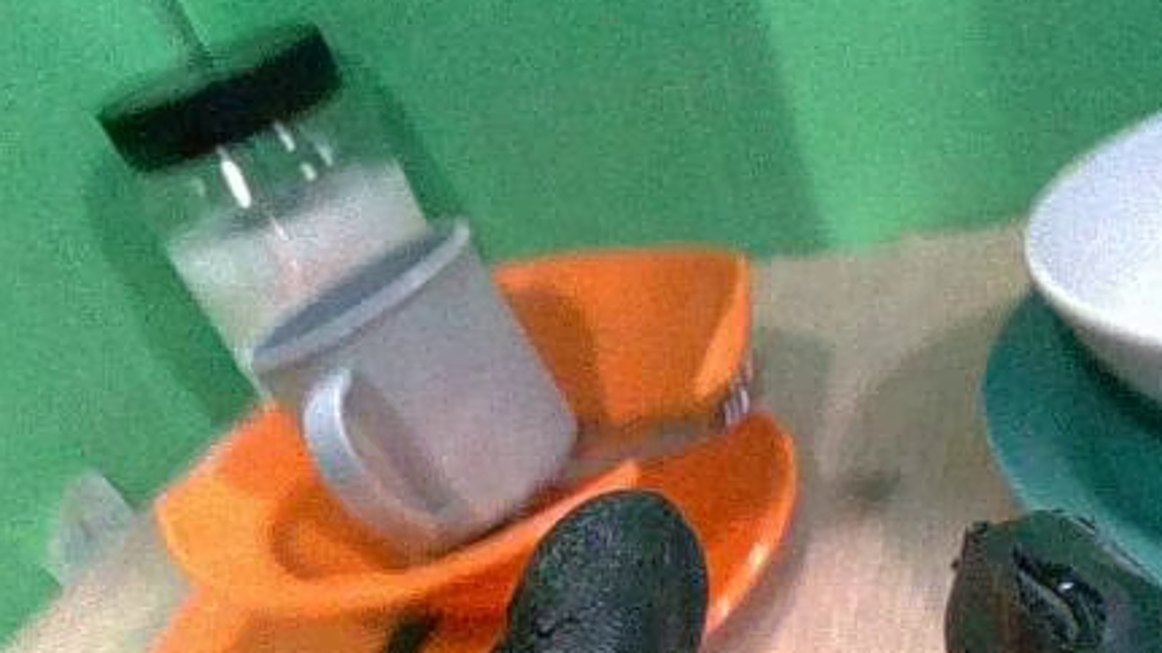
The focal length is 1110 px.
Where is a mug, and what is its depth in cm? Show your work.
Location: (438, 422)
Edges: (315, 460), (526, 340)
Size in pixels = √((526 - 315)² + (460 - 340)²) = 243 px
True size ≈ 7.3 cm
Depth = focal length × true size / size in pixels = 1110 × 7.3 / 243 = 33.3 cm
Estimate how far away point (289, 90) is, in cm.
42.0
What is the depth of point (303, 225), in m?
0.43
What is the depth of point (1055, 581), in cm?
8.1
